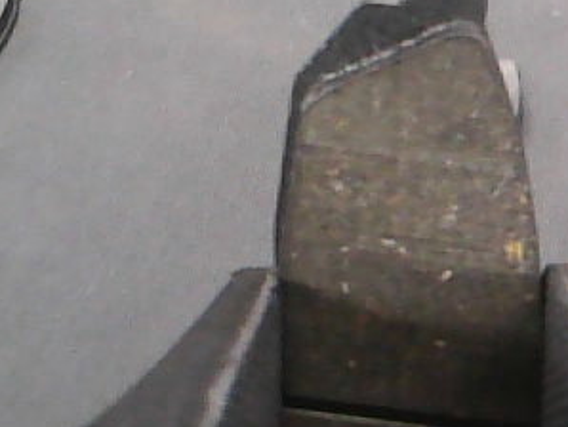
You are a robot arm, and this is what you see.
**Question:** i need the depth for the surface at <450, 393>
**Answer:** Looks like 11.8 centimeters.

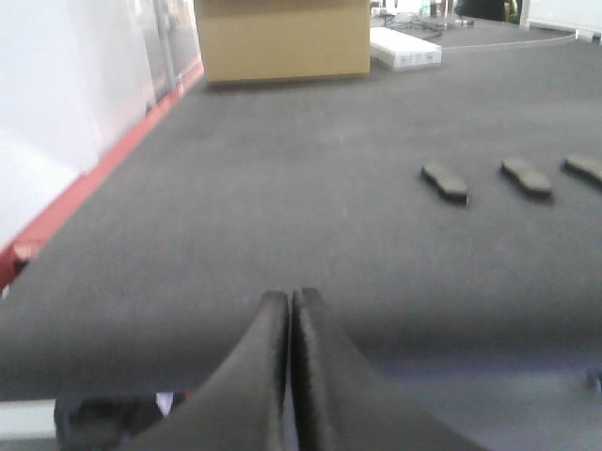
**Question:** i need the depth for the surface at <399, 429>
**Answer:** Looks like 6.5 centimeters.

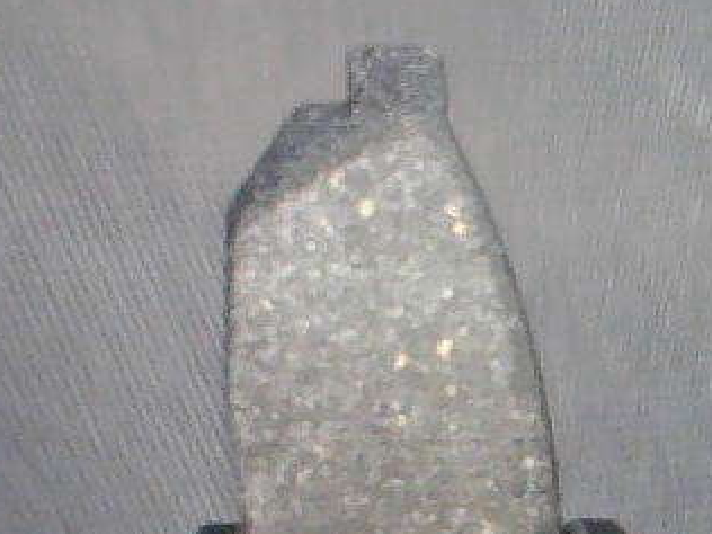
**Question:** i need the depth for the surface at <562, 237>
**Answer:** Looks like 20.5 centimeters.

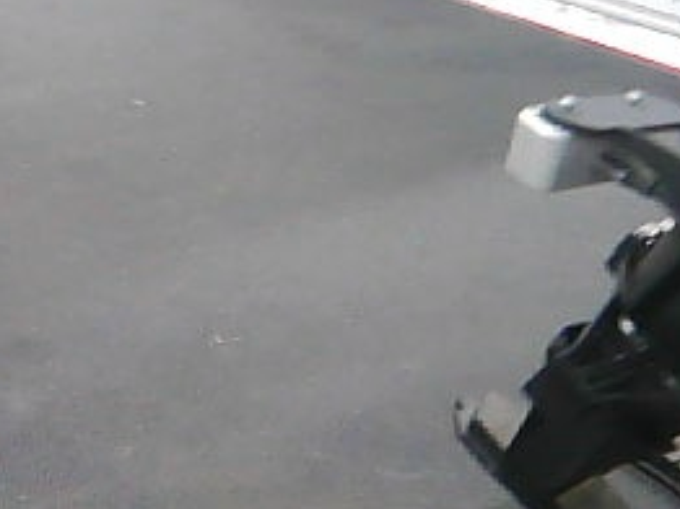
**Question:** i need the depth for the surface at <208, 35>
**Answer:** Looks like 126.1 centimeters.

